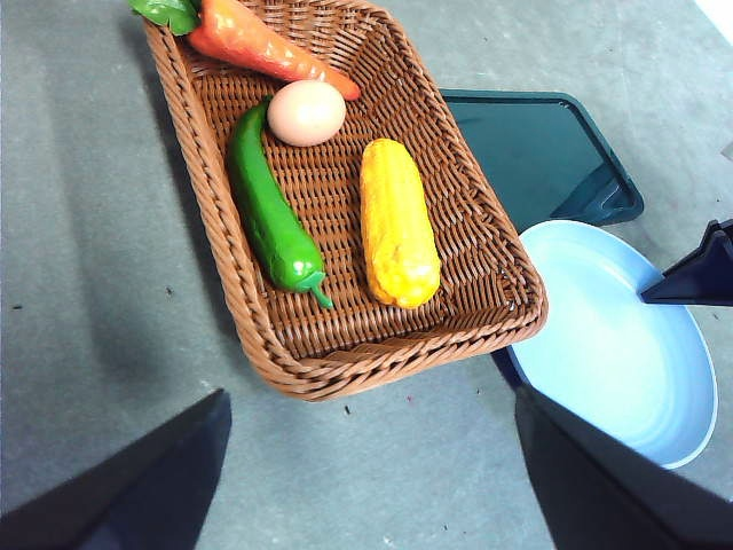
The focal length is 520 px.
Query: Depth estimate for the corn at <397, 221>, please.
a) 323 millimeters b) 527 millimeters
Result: a
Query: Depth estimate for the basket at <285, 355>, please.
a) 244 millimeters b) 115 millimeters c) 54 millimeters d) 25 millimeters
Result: a
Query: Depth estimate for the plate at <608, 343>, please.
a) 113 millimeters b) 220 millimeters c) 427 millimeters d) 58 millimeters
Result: c
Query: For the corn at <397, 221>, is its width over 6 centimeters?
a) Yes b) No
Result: b
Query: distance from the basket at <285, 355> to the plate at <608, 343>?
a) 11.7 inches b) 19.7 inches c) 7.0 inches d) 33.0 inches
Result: a
